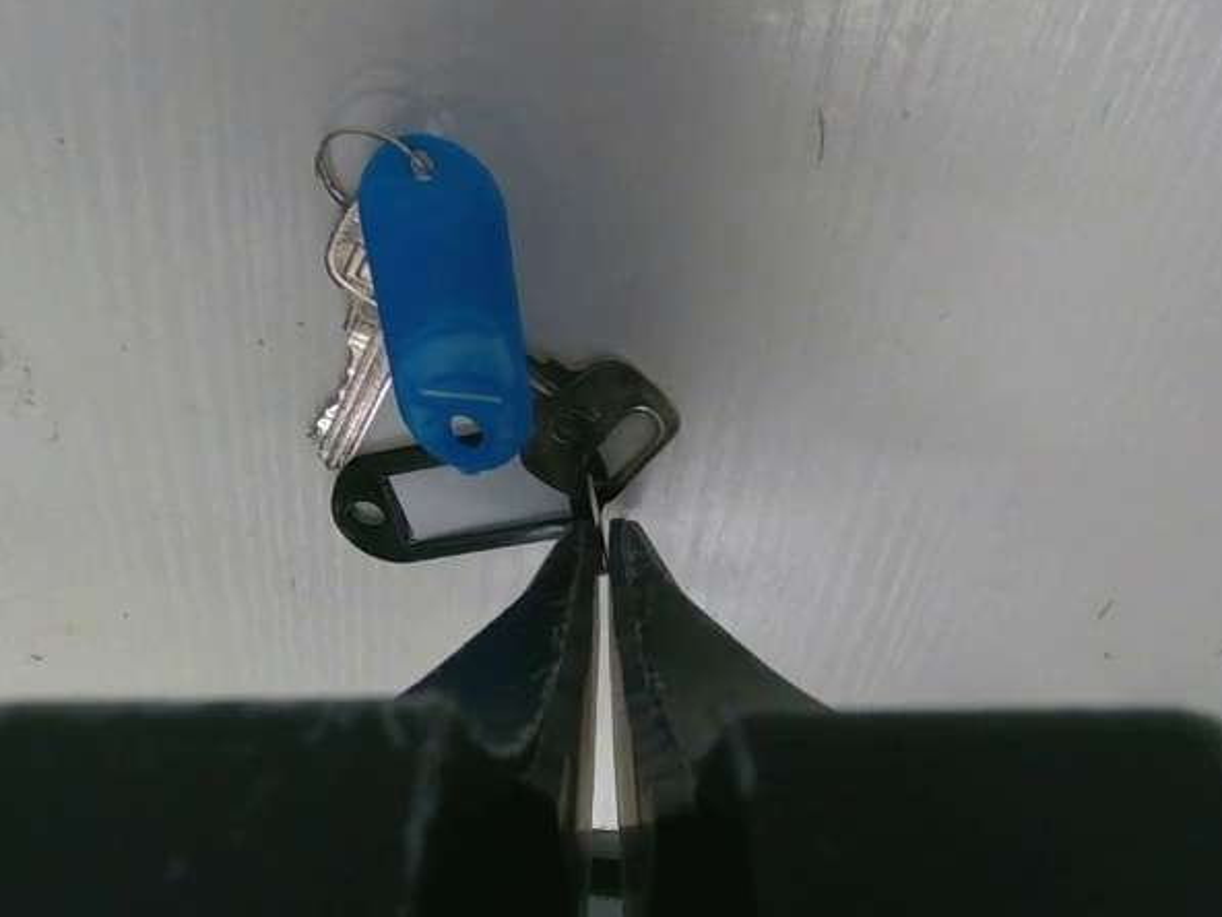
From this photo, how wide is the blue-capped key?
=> approximately 1.9 cm
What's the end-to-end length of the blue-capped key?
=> approximately 4.8 cm
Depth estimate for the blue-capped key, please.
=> approximately 11.5 cm
